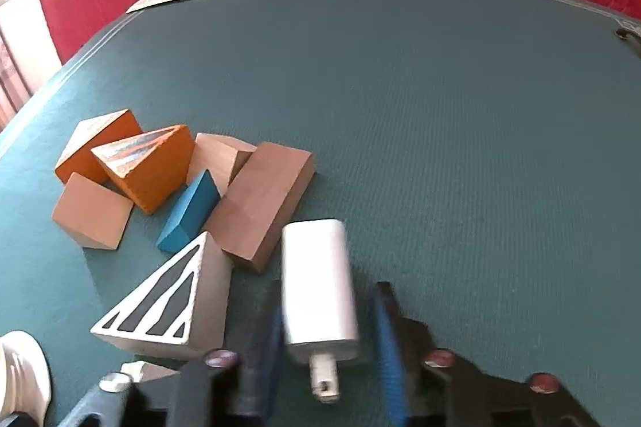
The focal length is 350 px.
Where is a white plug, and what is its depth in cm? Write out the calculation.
Position in the image: (319, 300)
Opposite edges: (283, 315), (354, 308)
Size in the image = √((354 − 283)² + (315 − 308)²) = 71 px
Actual size ≈ 2.1 cm
Distance = focal length × actual size / size in the image = 350 × 2.1 / 71 = 10.4 cm
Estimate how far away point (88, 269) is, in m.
0.147
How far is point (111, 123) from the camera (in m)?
0.170
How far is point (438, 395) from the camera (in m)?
0.069
